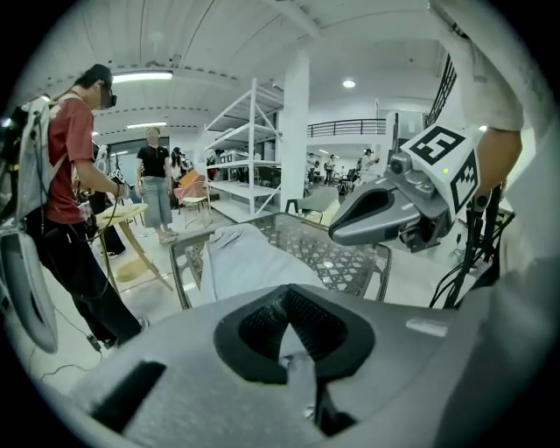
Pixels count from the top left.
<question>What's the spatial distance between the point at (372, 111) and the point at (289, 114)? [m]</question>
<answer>5.99 meters</answer>
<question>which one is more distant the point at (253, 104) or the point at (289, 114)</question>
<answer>The point at (289, 114)</answer>
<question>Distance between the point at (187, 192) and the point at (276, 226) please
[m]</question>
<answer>2.74 meters</answer>
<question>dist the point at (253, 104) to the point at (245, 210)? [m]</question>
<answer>1.65 meters</answer>
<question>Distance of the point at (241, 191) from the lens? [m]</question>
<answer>1.77 meters</answer>
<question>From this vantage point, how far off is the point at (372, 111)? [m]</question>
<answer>4.11 meters</answer>
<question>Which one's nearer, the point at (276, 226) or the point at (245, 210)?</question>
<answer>The point at (276, 226)</answer>
